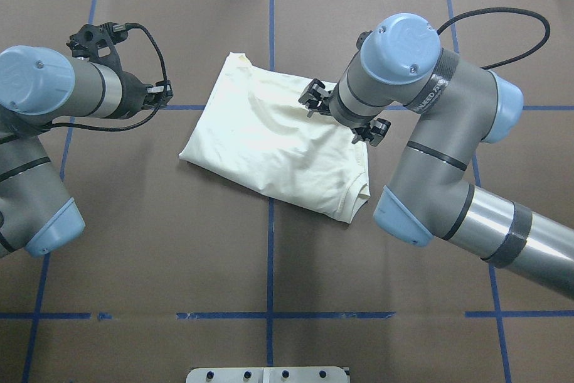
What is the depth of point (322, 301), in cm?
76.5
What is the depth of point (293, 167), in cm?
82.8
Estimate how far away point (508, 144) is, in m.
0.870
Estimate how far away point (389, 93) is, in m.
0.517
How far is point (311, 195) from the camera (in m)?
0.802
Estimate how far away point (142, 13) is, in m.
0.979
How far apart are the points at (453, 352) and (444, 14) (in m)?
0.698
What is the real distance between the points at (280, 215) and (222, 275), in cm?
15.0
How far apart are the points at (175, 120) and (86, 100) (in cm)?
34.5
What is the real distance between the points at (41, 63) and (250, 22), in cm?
56.9
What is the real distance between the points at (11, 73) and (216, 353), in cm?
52.3
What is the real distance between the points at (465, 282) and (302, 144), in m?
0.385
